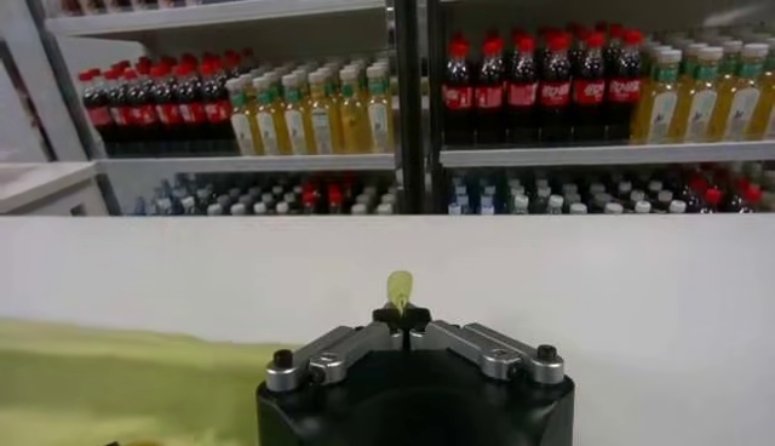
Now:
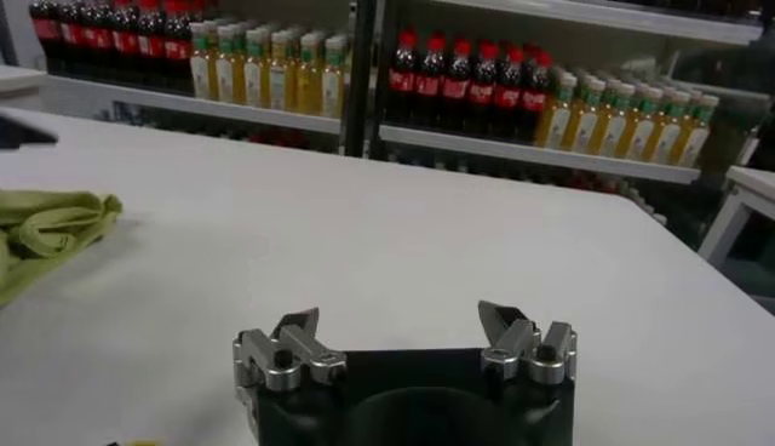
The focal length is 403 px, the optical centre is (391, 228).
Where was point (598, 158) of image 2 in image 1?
[723, 144]
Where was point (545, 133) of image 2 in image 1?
[645, 126]
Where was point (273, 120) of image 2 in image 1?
[322, 166]
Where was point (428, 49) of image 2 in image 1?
[483, 54]
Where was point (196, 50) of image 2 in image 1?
[235, 107]
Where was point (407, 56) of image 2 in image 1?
[461, 68]
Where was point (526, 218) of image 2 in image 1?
[687, 282]
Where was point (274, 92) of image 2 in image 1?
[319, 136]
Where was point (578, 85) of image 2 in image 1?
[683, 59]
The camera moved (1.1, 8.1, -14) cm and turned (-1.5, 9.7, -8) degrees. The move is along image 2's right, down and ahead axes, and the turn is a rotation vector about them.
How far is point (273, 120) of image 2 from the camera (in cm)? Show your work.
Same point in image 1: (322, 166)
Lens distortion: small
Without the rotation = (322, 166) rotated by (1.5, -9.7, 8) degrees = (259, 138)
Parallax in y = 138 - 120 = 18 px
Pixels from centre = 138 - 228 = -90 px
Depth = (focal length × move down - pixels from centre × move ahead) / parallax = (403 × 8.1 - (-90) × (-14)) / 18 = (3264.3 - 1260) / 18 = 2004.3 / 18 = 111.3 cm
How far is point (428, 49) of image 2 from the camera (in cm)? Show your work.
Same point in image 1: (483, 54)
Lens distortion: small
Without the rotation = (483, 54) rotated by (1.5, -9.7, 8) degrees = (437, 56)
Parallax in x = 437 - 428 = 9 px, too small to triangulate
Estimated depth ≈ 105.6 cm
